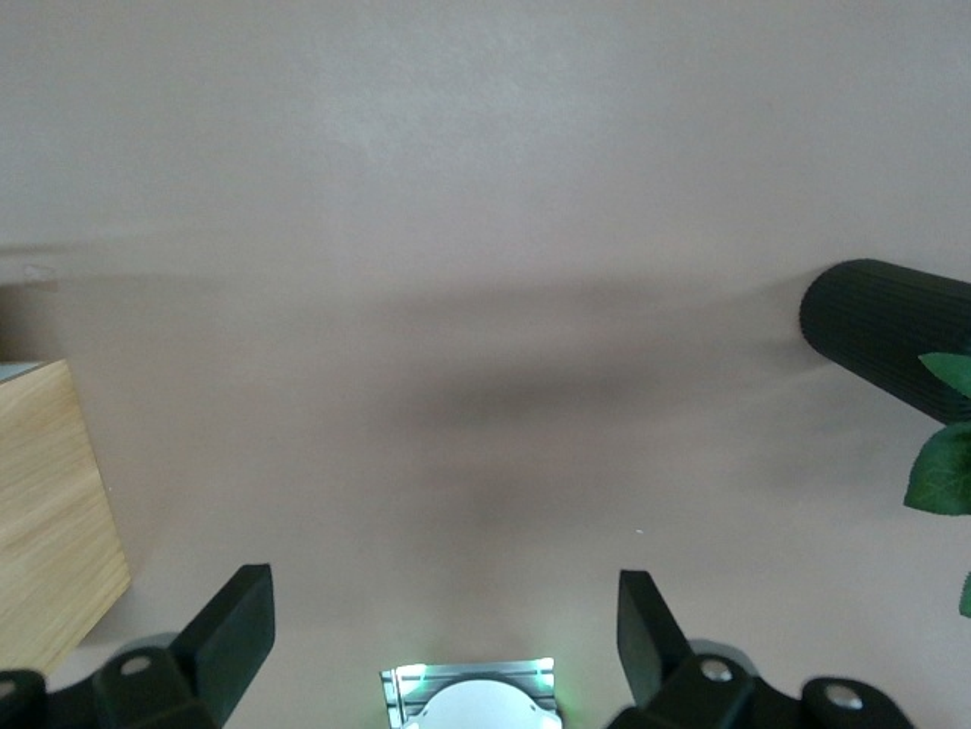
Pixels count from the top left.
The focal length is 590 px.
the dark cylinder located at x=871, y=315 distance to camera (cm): 43.1
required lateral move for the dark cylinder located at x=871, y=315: right
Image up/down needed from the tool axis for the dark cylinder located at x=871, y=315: up
